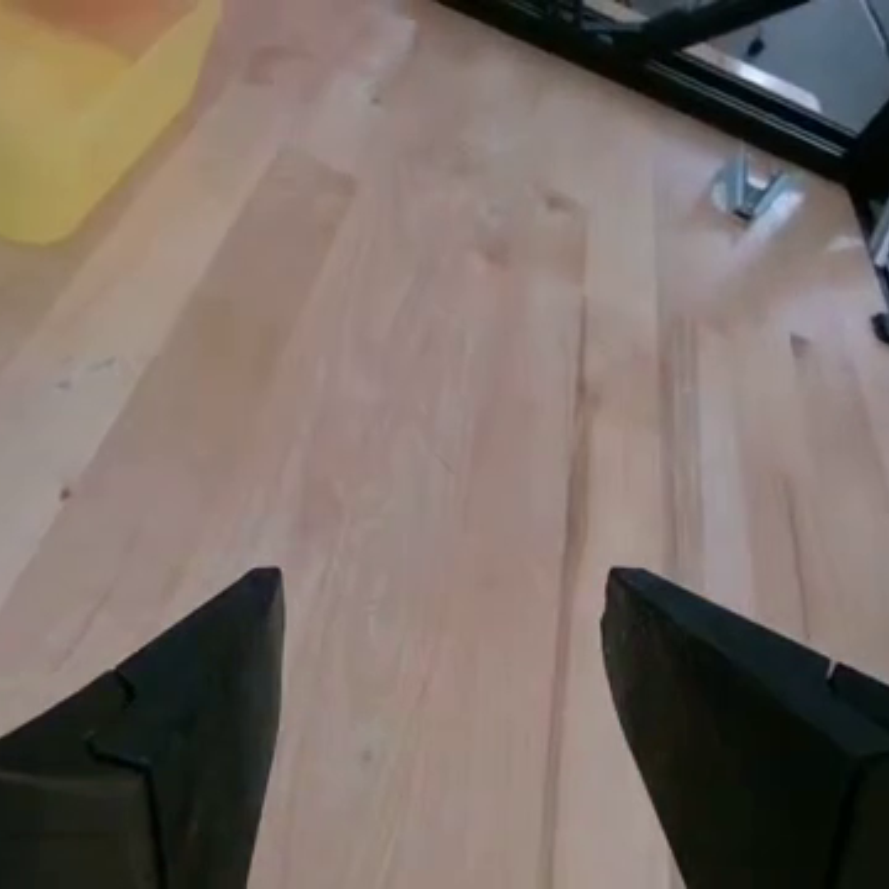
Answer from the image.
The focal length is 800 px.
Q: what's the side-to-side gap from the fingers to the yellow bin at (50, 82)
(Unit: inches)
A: left 6.9
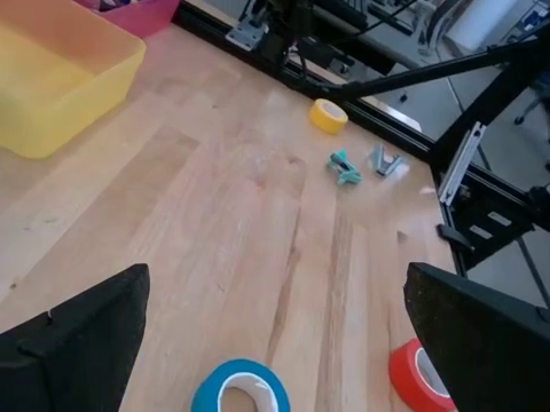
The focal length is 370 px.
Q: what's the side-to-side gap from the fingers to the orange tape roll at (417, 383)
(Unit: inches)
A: right 5.4
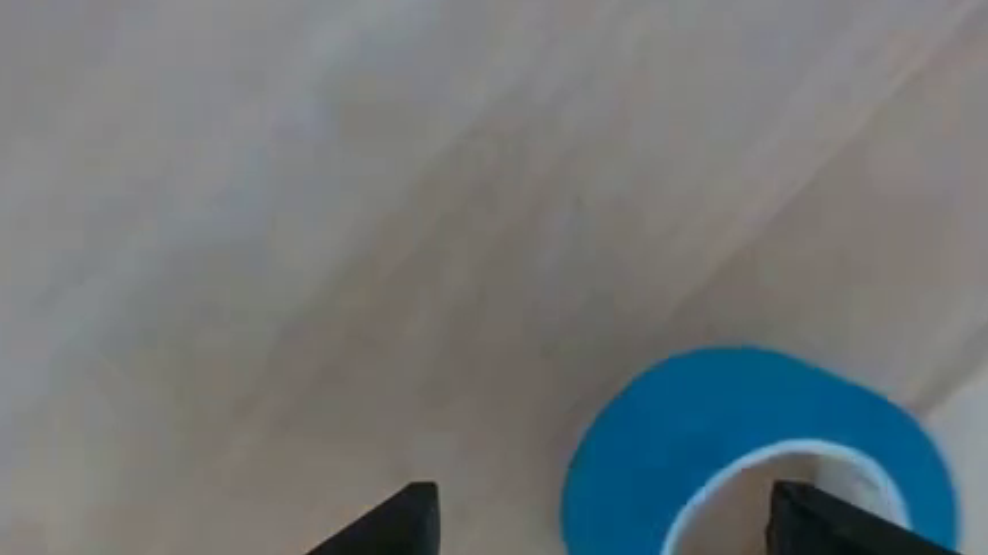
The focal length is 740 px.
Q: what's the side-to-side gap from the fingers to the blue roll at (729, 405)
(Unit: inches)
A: right 0.9
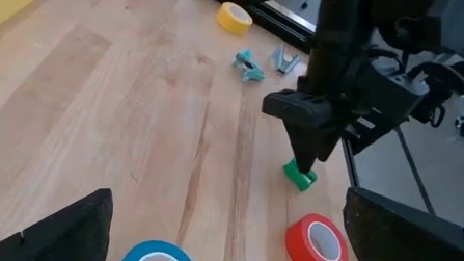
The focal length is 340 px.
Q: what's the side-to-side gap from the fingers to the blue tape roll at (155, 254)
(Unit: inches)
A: left 1.5
